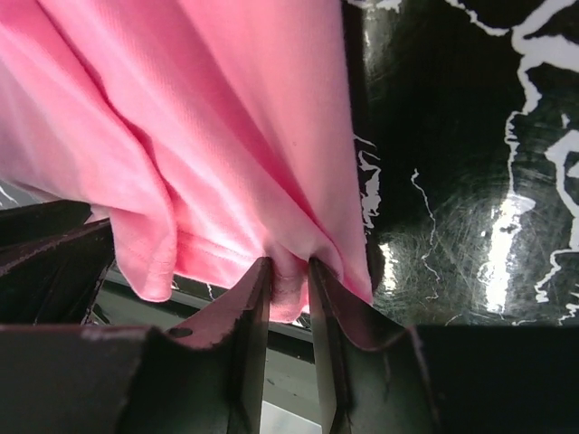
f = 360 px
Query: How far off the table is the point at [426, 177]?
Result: 0 millimetres.
